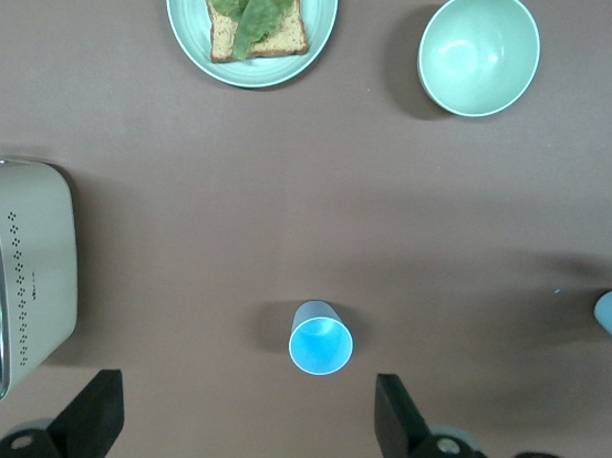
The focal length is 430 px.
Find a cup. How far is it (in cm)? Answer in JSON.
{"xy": [321, 341], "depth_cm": 58.8}
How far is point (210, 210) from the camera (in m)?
0.569
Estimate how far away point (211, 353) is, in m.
0.612
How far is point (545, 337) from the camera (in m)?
0.606
